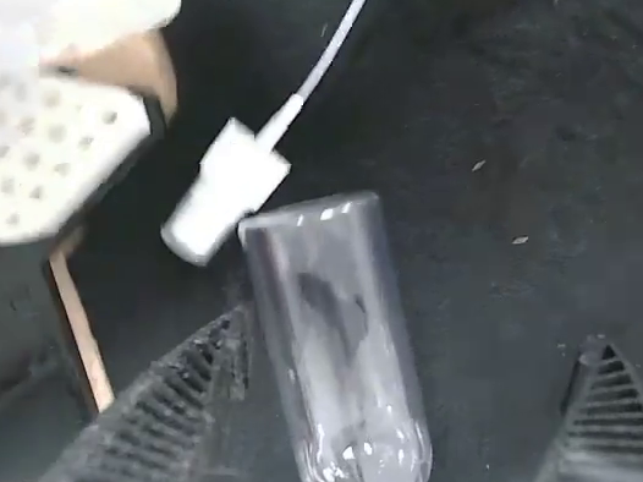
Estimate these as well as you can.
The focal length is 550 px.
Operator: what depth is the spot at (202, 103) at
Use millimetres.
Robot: 179 mm
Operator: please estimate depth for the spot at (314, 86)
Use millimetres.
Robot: 179 mm
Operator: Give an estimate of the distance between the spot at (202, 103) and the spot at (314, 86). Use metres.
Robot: 0.037 m
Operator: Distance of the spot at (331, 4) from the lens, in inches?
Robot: 7.0 in
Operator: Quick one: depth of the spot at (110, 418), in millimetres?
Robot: 93 mm
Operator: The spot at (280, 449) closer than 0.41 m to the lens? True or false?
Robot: True
